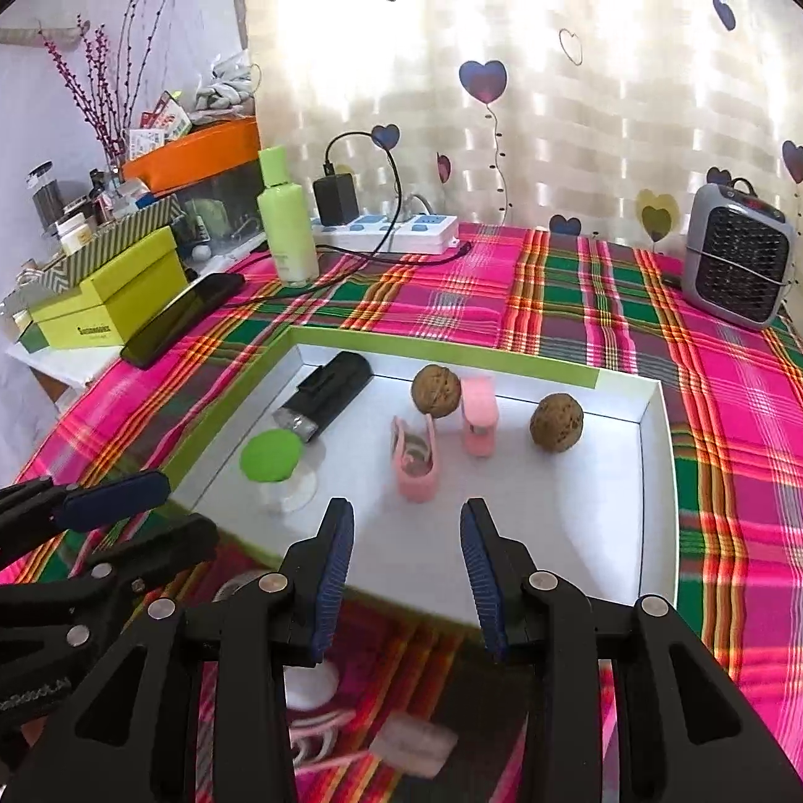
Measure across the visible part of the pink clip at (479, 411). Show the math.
True size ≈ 4.5 cm
Edge pixels: (478, 376), (481, 456)
Size in the image = √((481 − 478)² + (456 − 376)²) = 80 px
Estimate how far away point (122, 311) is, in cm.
35.4
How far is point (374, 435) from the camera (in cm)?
22.0
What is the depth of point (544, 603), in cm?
6.8
